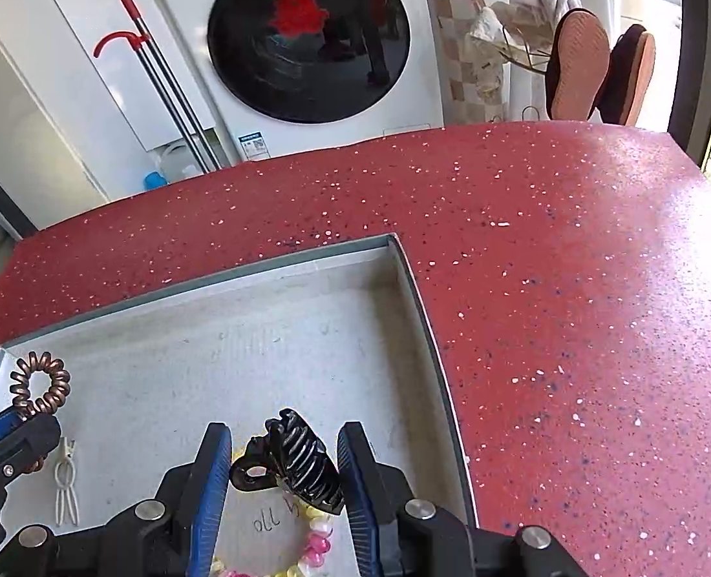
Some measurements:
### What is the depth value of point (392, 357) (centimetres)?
It's 19.2 cm away.

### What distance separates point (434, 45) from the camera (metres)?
About 0.900 m from the camera.

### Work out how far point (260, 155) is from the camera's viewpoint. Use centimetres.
Estimated at 110.3 cm.

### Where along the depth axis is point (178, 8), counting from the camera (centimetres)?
Estimated at 71.8 cm.

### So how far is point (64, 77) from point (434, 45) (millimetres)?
Roughly 922 mm.

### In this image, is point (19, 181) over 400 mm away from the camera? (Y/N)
Y

